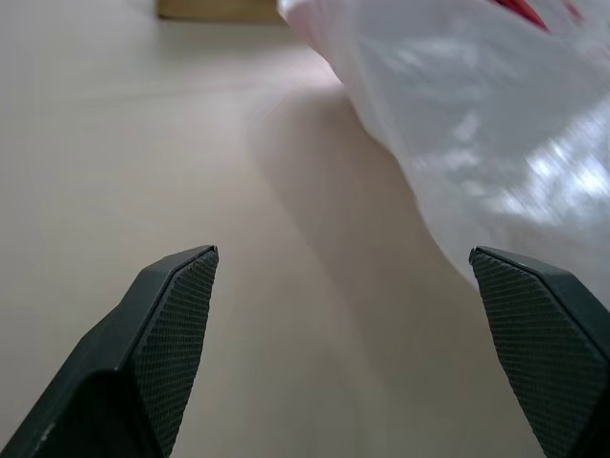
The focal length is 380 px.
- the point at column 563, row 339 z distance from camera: 6.5 cm
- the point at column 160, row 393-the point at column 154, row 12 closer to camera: The point at column 160, row 393
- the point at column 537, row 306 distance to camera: 7.3 cm
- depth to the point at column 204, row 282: 9.3 cm
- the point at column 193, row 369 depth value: 8.2 cm
